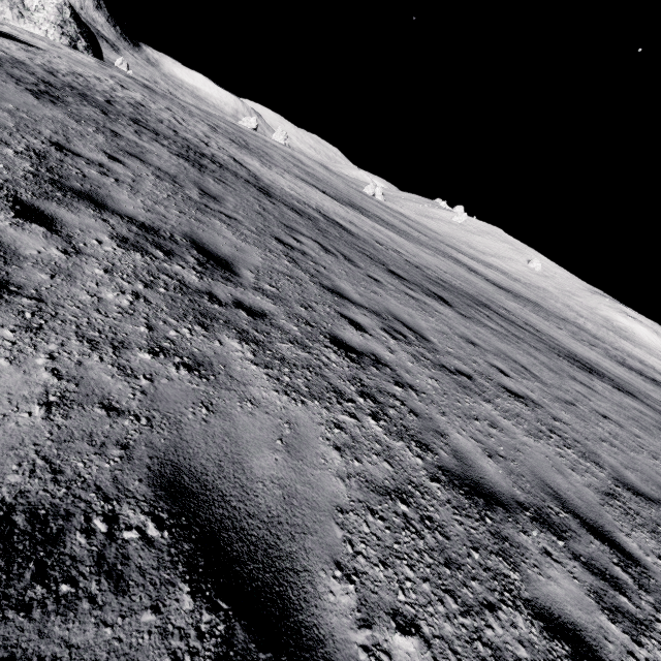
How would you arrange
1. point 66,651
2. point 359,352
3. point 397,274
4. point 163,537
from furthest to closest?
1. point 397,274
2. point 359,352
3. point 163,537
4. point 66,651

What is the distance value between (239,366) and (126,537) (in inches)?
62.3

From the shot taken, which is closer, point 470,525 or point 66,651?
point 66,651

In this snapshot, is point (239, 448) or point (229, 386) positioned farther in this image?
point (229, 386)

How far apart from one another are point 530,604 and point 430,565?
0.85m

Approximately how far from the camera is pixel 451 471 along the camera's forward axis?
3.22 meters

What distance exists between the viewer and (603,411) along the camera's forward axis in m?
8.99

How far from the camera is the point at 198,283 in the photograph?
3871 millimetres

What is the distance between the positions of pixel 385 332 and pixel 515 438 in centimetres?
253

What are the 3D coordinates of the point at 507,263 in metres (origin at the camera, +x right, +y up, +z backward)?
(40.76, 15.33, -76.06)

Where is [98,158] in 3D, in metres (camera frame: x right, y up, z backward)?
(-4.25, 3.15, -6.05)

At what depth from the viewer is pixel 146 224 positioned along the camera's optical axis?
457 centimetres

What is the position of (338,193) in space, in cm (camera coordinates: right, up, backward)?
(93, 1650, -3984)

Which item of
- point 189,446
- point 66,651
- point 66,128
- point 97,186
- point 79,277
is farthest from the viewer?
point 66,128

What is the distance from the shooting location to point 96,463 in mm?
1665

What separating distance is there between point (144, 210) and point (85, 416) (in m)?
4.16

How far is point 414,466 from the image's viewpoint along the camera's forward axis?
2988mm

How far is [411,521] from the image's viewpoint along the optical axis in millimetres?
2408

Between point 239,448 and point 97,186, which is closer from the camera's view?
point 239,448

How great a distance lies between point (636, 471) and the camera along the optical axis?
6090 millimetres

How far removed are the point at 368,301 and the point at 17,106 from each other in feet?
25.3

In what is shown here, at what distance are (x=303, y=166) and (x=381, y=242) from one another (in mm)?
43605

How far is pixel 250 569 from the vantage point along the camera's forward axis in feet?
5.28
